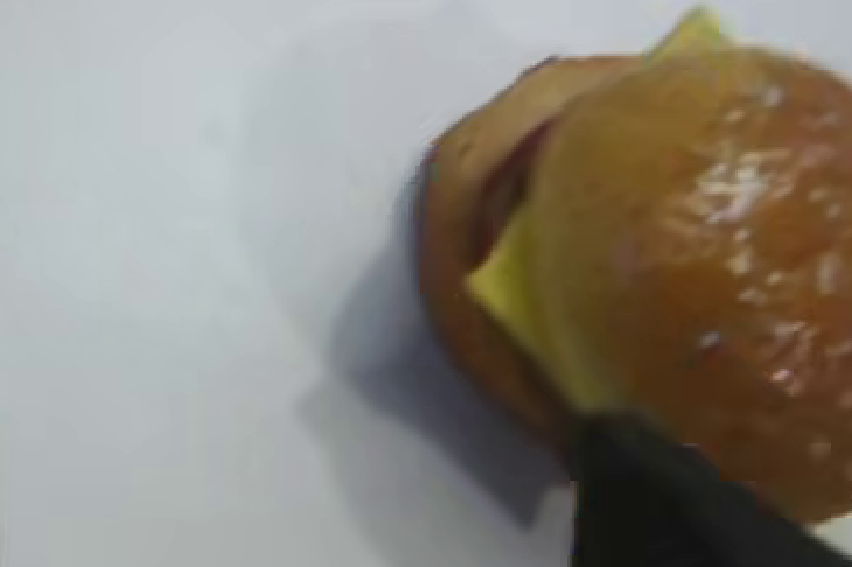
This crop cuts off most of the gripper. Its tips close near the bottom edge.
In the pointing direction, the distance still to close between the jaws and the brown bun at column 470, row 155 is 12 cm.
To face the brown bun at column 470, row 155 head-on, the hand should translate 4 cm to the right and 1 cm up.
